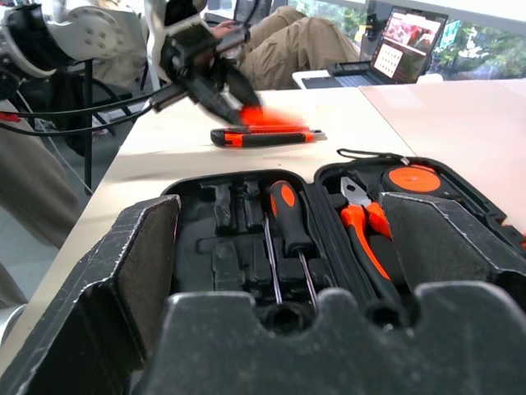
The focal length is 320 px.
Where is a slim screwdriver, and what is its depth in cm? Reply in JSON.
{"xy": [285, 203], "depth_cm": 29.1}
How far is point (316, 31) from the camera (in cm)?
119.4
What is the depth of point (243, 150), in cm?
45.0
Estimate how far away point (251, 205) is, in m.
0.31
